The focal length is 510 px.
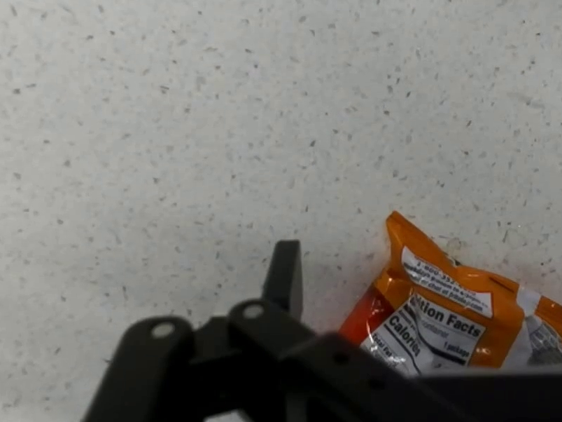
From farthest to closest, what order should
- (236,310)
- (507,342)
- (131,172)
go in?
(131,172)
(507,342)
(236,310)

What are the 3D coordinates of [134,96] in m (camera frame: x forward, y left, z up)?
(0.218, 0.060, 0.047)

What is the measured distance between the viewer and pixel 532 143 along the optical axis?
21.8cm

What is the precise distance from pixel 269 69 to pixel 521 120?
0.113 meters

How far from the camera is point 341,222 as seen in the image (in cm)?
22.9

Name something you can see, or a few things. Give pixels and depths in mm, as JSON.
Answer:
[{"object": "table", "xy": [134, 135], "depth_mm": 222}, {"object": "orange snack packet", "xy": [453, 313], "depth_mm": 191}]

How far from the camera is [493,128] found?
217mm

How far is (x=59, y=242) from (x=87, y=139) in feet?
0.155

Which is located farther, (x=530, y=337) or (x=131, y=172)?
(x=131, y=172)

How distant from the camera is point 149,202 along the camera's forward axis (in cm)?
22.8

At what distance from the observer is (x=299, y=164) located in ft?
0.732

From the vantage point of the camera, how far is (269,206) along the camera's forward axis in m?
0.228

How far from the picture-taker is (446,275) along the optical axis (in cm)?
20.0

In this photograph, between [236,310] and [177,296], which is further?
[177,296]

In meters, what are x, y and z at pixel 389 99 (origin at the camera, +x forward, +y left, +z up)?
(0.215, -0.047, 0.048)

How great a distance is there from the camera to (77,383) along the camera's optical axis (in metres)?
0.249

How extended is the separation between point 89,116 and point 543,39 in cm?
19.4

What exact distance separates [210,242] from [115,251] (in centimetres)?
4.1
